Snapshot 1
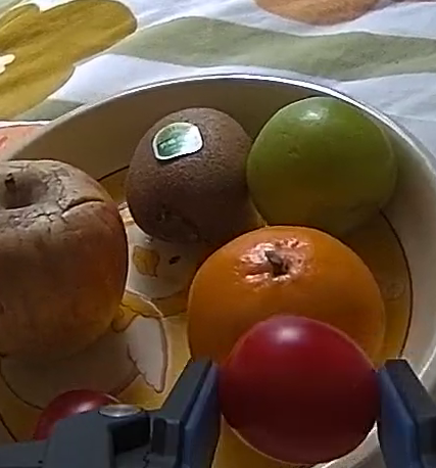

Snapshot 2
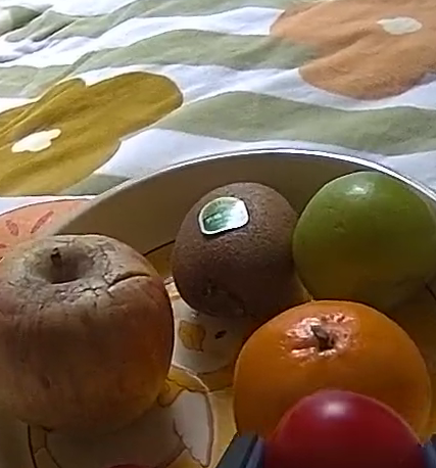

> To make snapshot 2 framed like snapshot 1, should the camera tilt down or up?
Down.
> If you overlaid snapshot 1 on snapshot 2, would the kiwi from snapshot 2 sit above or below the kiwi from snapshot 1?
Below.
